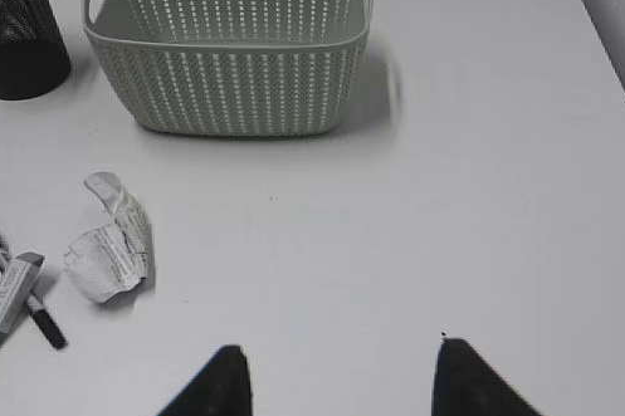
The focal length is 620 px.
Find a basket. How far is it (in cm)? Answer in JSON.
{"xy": [203, 58], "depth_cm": 41.6}
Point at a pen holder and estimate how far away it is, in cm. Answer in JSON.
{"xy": [1, 23], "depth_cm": 46.4}
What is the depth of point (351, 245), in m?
0.423
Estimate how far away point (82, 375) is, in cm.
35.9
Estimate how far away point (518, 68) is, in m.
0.554
